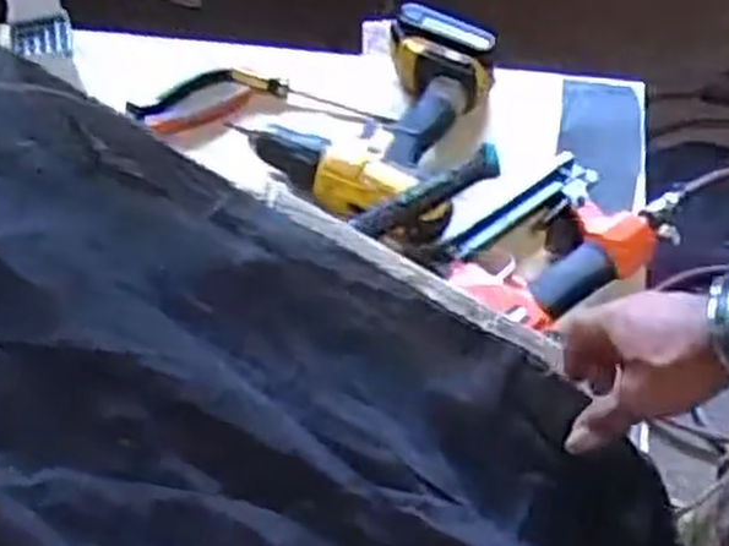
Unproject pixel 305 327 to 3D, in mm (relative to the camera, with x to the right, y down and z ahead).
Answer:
(-32, 30, 524)

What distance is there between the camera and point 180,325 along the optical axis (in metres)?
0.469

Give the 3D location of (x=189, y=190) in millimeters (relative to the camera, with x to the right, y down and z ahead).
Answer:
(-92, -43, 498)

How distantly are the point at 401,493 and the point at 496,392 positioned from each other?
4.28 inches

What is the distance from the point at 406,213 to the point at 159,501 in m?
0.442

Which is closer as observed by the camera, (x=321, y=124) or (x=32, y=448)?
(x=32, y=448)

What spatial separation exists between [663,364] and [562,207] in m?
0.342

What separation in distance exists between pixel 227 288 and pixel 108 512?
0.130m

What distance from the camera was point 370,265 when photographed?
0.561 m

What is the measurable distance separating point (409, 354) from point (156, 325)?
16.9cm

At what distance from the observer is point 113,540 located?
1.356ft

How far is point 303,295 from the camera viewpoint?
20.72 inches

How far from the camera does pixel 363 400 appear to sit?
531 millimetres

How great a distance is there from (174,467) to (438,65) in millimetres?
556

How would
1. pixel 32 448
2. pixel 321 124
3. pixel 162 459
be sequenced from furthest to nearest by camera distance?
1. pixel 321 124
2. pixel 162 459
3. pixel 32 448

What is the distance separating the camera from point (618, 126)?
3.030 feet

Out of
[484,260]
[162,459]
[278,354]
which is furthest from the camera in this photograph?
[484,260]

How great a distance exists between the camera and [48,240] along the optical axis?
17.12 inches

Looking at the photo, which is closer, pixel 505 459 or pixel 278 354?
pixel 278 354

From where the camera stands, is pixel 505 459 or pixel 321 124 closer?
pixel 505 459

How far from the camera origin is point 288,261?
1.709 feet

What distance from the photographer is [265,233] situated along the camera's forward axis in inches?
20.36

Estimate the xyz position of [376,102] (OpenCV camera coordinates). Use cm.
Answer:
(1.2, -17.2, 95.6)
